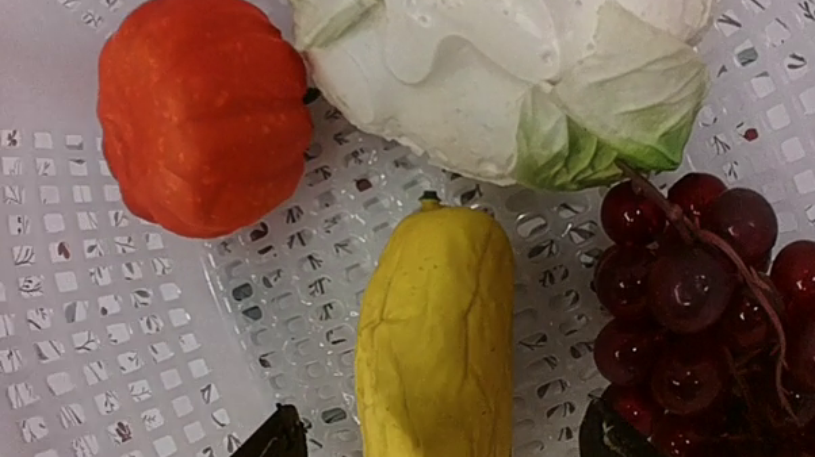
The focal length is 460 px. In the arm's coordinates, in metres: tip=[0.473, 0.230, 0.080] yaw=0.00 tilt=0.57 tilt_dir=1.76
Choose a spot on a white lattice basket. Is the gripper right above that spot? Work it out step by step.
White lattice basket: at (152, 345)
Where the gripper would land: (448, 405)
Gap right in the image ≈ -0.106 m
Gap up in the image ≈ 0.005 m
Image right, in the arm's axes = (cos(yaw), sin(yaw)) = (cos(0.00), sin(0.00)) = (1.000, 0.000)
Image up, in the arm's axes = (-sin(yaw), cos(yaw)) = (0.000, 1.000)
Move = gap right × image right + gap up × image up = -0.106 × (1.000, 0.000) + 0.005 × (0.000, 1.000) = (-0.106, 0.005) m
Target = tip + move = (0.473, 0.230) + (-0.106, 0.005) = (0.367, 0.235) m
Distance to move = √((-0.106)² + 0.005²) = 0.106 m
Lined up (within 0.02 m)? 0.106 ≥ 0.02, so no
